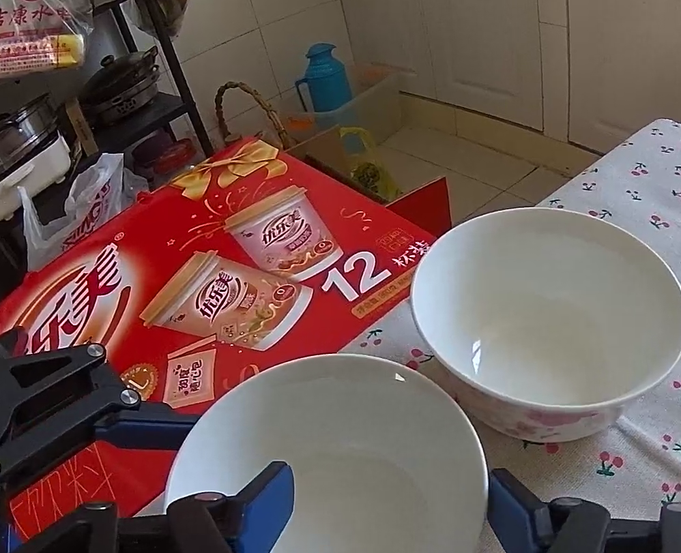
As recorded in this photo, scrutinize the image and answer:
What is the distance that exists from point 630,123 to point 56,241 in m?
1.266

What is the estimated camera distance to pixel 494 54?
1249mm

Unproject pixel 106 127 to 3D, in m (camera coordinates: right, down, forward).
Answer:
(-0.601, -0.399, 1.174)

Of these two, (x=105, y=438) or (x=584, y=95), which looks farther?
(x=584, y=95)

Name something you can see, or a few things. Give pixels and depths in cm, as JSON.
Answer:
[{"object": "red carton", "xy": [168, 273], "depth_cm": 40.1}]

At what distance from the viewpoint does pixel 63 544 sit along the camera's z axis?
0.073 m

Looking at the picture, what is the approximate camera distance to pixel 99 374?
0.187m

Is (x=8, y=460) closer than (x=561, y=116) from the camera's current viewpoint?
Yes

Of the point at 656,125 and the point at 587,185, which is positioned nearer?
the point at 587,185

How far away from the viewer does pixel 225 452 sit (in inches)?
6.34

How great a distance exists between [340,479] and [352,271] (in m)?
0.196

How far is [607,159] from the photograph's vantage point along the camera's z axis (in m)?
0.338

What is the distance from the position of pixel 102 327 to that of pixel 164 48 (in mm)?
911

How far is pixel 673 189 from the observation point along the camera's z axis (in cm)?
29.8

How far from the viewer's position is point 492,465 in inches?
7.48

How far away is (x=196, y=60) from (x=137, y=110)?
0.330m

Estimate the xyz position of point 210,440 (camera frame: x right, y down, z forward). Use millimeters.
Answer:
(-44, 53, 160)

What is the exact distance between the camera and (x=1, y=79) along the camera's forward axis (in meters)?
0.793
